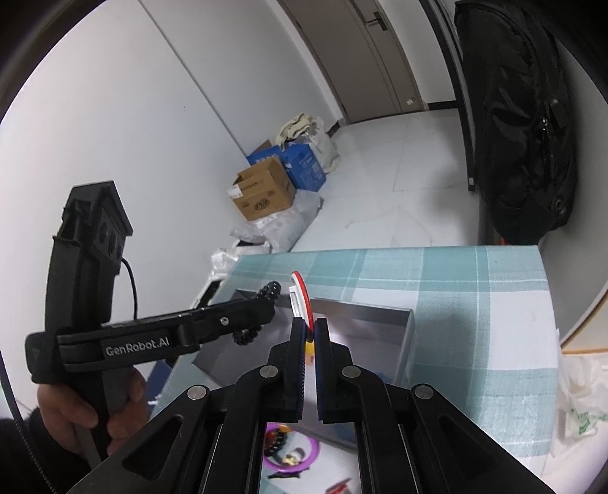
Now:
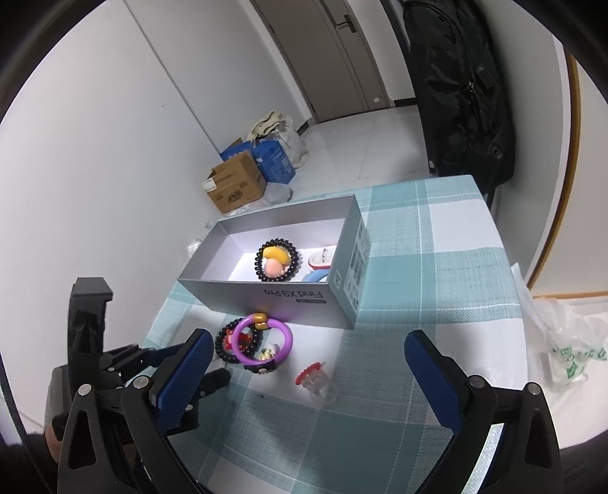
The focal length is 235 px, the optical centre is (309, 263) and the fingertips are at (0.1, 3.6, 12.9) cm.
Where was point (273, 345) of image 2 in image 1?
[299, 451]
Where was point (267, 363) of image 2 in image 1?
[292, 472]
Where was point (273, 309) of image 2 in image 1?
[302, 423]
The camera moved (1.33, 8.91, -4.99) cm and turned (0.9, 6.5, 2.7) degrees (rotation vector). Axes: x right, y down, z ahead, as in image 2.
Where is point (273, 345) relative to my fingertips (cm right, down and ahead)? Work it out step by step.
Same point in image 1: (299, 451)
Lens distortion: too large to triangulate
Estimated depth ≈ 19.2 cm
Right of the camera ≈ -3.1 cm
Down from the camera ≈ 7.1 cm
Offset = (right, down, depth) - fingertips = (-3.1, 7.1, 19.2) - (0.1, 3.6, 12.9) = (-3.2, 3.5, 6.3) cm
Between the fingers? no
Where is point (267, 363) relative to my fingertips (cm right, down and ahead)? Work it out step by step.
Same point in image 1: (292, 472)
Lens distortion: too large to triangulate
Estimated depth ≈ 17.5 cm
Right of the camera ≈ -3.4 cm
Down from the camera ≈ 8.1 cm
Offset = (right, down, depth) - fingertips = (-3.4, 8.1, 17.5) - (0.1, 3.6, 12.9) = (-3.5, 4.5, 4.6) cm
Between the fingers? no
